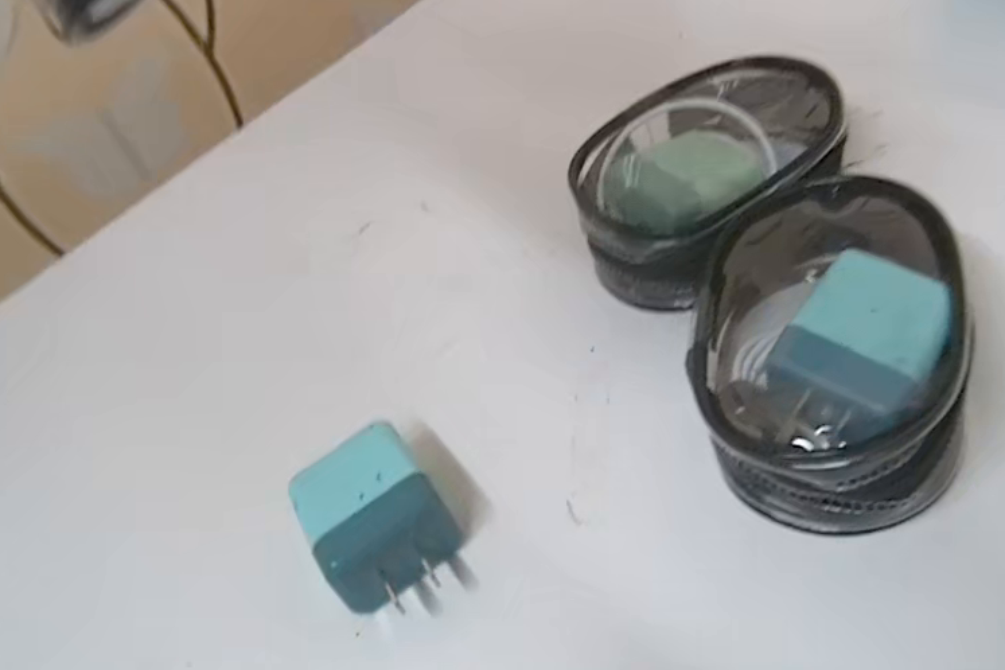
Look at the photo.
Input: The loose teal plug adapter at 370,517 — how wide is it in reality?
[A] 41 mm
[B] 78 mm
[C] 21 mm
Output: [A]
